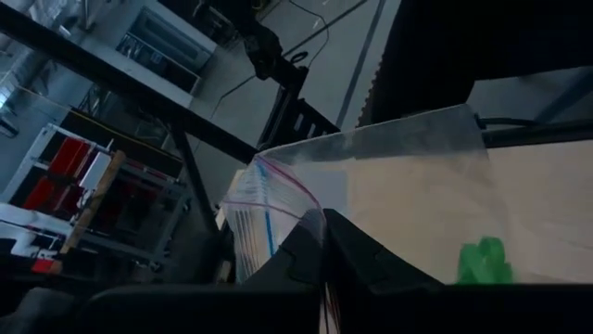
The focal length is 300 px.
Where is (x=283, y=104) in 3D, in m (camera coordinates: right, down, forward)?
(-0.037, -0.164, 0.758)

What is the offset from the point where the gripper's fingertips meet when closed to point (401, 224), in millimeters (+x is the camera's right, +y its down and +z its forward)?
(111, 46, 241)

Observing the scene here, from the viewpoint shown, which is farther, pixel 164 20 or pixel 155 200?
pixel 164 20

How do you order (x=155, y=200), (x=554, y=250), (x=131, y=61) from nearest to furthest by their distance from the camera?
(x=554, y=250) → (x=155, y=200) → (x=131, y=61)

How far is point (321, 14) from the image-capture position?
2996mm

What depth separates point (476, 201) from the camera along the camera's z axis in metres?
0.294

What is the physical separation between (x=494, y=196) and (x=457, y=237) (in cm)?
5.2

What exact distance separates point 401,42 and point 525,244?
54.3 cm

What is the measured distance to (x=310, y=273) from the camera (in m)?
0.062

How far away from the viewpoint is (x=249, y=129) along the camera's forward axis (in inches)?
114.51

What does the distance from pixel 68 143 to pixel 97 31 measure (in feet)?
7.536

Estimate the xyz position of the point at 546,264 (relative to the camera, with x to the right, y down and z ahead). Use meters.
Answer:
(0.193, 0.074, 0.231)

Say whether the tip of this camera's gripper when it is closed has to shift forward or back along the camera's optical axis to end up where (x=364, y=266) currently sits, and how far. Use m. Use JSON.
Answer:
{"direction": "back", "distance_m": 0.044}

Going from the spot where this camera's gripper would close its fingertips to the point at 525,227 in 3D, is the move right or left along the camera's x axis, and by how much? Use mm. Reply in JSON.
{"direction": "right", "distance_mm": 183}

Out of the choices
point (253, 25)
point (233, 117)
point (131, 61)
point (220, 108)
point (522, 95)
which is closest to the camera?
point (253, 25)

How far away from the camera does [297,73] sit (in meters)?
0.776

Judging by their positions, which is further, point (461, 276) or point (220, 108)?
point (220, 108)

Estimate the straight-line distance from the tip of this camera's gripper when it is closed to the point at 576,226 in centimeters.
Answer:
23.5

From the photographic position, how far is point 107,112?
3.877 metres

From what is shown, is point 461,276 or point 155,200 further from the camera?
point 155,200

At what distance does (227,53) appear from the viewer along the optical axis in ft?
16.618

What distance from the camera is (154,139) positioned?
3.896m

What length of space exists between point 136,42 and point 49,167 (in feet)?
8.281

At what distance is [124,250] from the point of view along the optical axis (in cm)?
239.3

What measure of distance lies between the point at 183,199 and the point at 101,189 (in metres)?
0.935

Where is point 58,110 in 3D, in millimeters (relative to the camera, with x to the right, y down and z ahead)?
(-3119, -763, 3858)

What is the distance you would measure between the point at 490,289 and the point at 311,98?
2353mm
